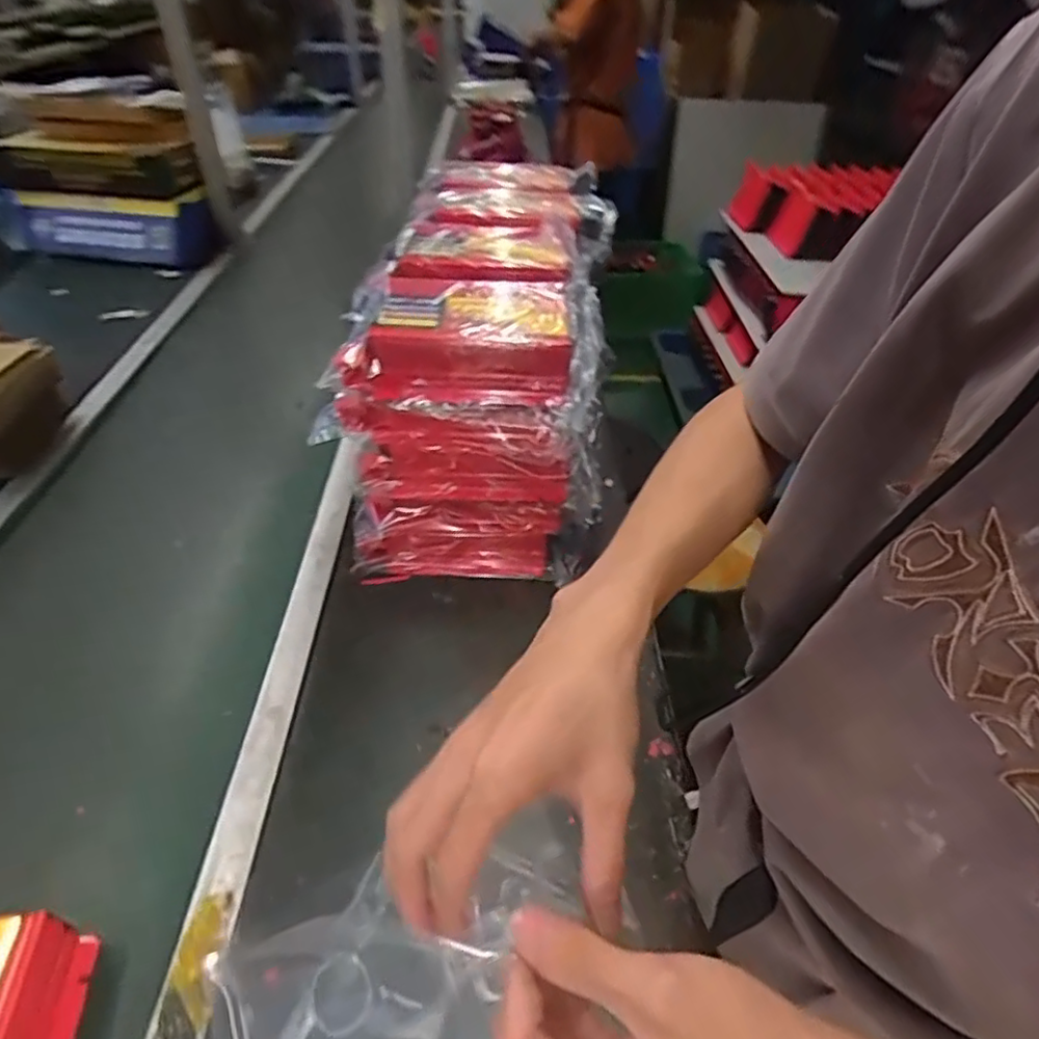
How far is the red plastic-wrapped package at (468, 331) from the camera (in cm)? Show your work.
Edge pixels: (338, 351), (573, 351)
Actual size ~ 25.6 cm
Size in pixels = 573 - 338 = 235 px
Focal length ~ 660 px
Depth = focal length * actual size / size in pixels = 660 * 25.6 / 235 = 71.9 cm
